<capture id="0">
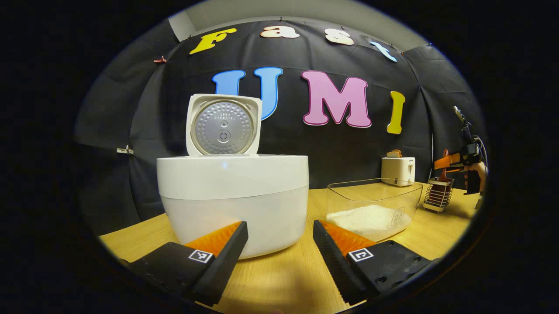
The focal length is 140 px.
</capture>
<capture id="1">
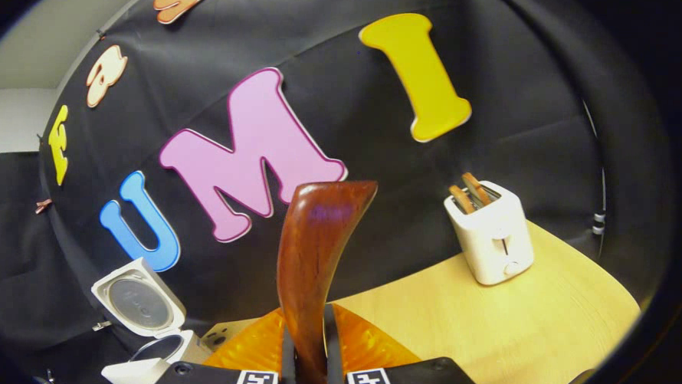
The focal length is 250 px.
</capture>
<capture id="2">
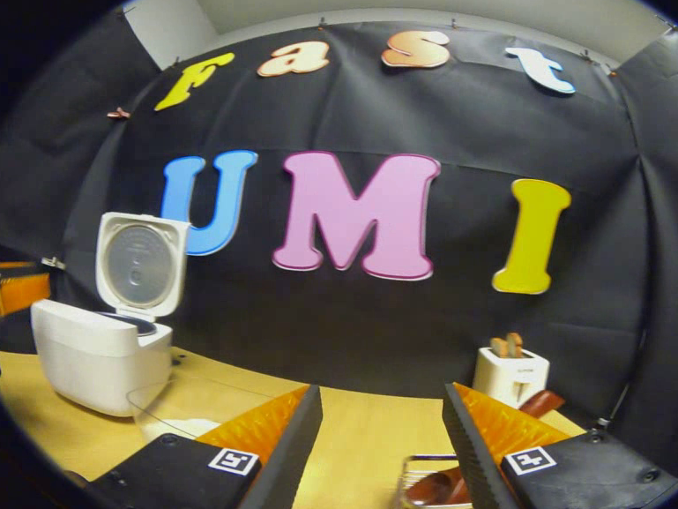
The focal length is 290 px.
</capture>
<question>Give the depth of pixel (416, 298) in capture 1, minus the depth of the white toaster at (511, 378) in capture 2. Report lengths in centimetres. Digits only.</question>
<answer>10.6</answer>
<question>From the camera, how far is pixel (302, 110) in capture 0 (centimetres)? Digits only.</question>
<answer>56.5</answer>
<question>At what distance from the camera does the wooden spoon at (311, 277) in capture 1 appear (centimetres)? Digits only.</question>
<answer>8.5</answer>
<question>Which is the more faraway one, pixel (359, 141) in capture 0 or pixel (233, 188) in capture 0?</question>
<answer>pixel (359, 141) in capture 0</answer>
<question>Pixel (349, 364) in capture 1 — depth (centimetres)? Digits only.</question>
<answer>7.3</answer>
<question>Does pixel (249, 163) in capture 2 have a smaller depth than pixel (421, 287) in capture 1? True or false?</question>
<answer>False.</answer>
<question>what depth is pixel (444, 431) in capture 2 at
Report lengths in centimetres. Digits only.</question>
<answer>40.7</answer>
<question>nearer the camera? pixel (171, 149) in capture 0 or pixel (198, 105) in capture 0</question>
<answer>pixel (198, 105) in capture 0</answer>
